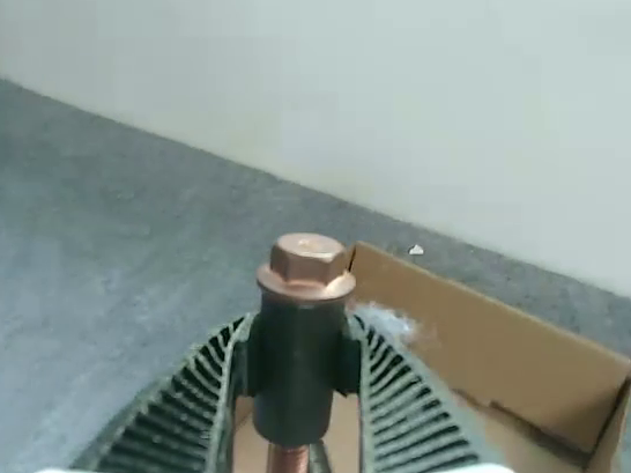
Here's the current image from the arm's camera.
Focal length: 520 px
point x=66, y=64 z distance from camera ... 21.4 in
point x=487, y=318 z distance from camera ... 10.7 in
point x=606, y=106 z distance from camera ... 12.4 in
